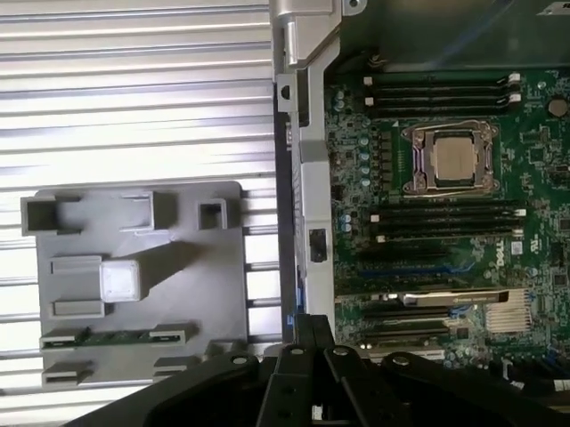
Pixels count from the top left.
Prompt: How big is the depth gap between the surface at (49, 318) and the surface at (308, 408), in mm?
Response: approximately 290 millimeters

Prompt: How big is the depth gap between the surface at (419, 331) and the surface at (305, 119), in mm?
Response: approximately 137 millimeters

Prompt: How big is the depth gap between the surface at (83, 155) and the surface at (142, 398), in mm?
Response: approximately 294 millimeters

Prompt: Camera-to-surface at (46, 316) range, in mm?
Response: approximately 369 millimeters

